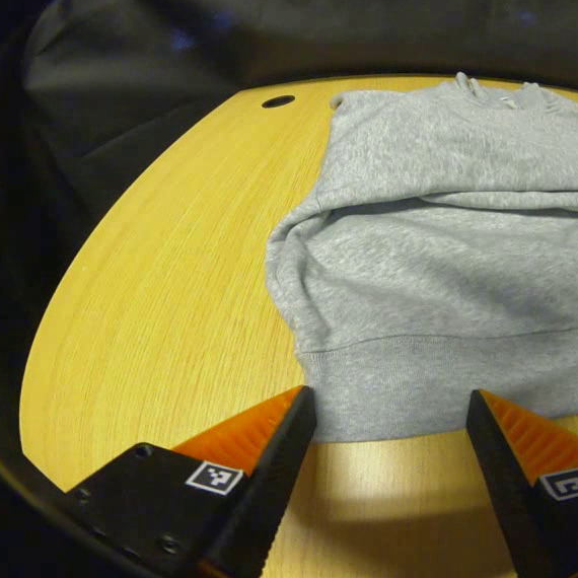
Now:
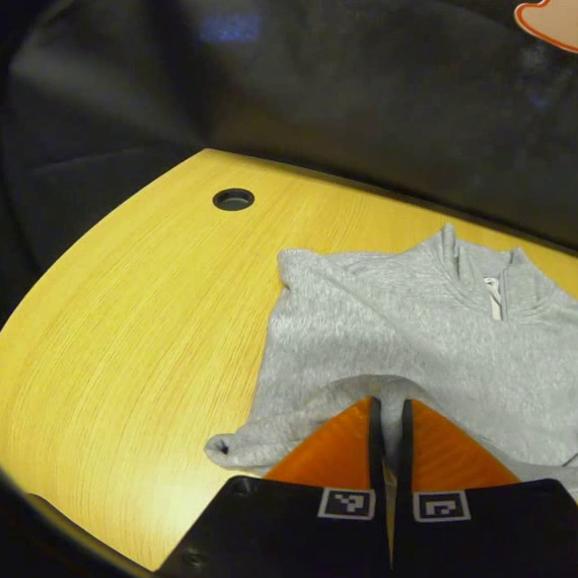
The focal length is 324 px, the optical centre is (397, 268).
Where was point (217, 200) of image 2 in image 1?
[263, 105]
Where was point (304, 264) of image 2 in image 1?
[352, 102]
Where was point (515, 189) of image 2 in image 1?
[501, 48]
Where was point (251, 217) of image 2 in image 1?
[301, 104]
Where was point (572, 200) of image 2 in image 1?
[551, 47]
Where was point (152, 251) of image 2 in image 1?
[229, 139]
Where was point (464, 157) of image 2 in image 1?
[450, 34]
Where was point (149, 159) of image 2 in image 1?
[193, 113]
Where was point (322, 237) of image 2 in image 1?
hidden
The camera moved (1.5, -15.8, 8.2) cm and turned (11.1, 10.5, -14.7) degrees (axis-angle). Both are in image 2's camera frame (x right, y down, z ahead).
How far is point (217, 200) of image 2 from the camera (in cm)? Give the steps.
Match in image 1: (263, 105)
Lens distortion: too large to triangulate
Depth: about 33.9 cm
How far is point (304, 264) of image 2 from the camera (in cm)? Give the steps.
Match in image 1: (352, 102)
Lens distortion: too large to triangulate
Depth: about 26.4 cm
